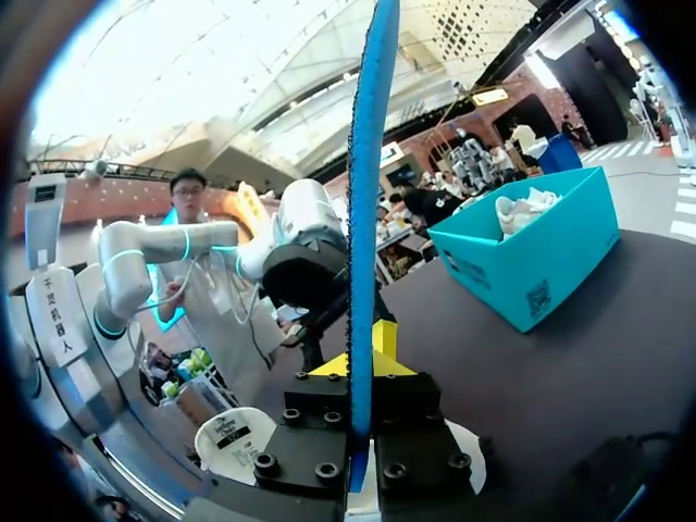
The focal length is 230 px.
the insole at pixel (364, 218) distance from lens = 0.2 feet
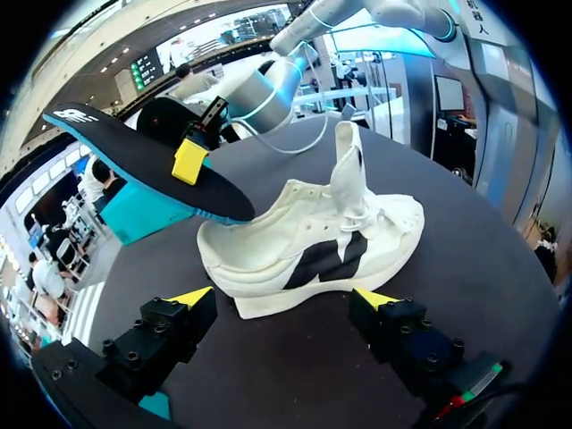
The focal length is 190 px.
the shoe at pixel (312, 249) distance from lens = 0.5 feet
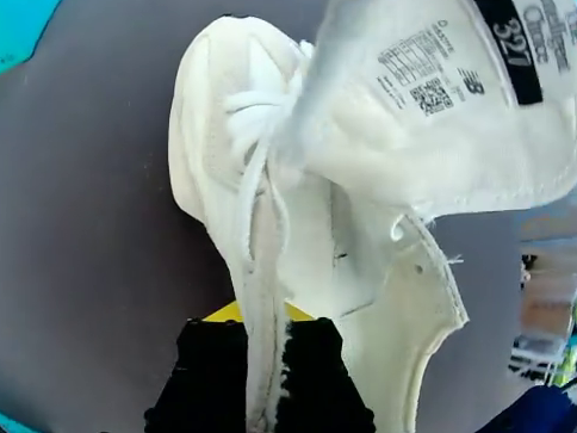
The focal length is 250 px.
the surface at (61, 253) distance from lens = 0.4 feet
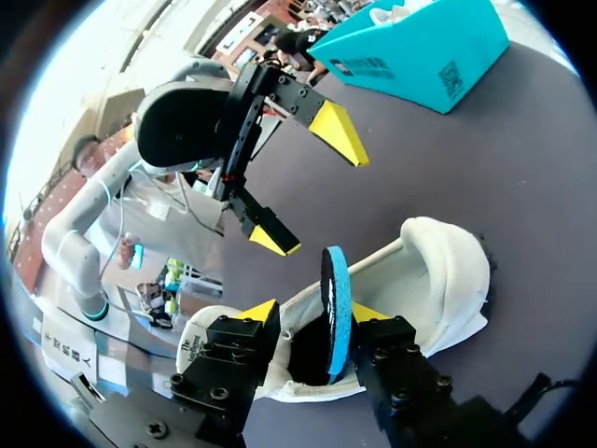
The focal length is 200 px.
the surface at (271, 276) distance from lens = 1.2 feet
